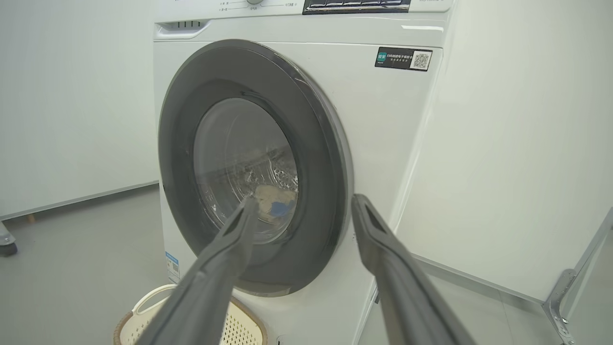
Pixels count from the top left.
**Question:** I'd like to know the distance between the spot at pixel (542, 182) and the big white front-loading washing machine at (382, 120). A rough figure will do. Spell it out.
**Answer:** Thirty-two inches.

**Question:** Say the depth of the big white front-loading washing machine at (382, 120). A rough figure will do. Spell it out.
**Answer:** Twelve inches.

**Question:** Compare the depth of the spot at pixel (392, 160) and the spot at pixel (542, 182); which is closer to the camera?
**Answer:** The spot at pixel (392, 160).

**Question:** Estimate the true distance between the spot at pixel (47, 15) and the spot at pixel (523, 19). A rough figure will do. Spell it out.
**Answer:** Sixty-one inches.

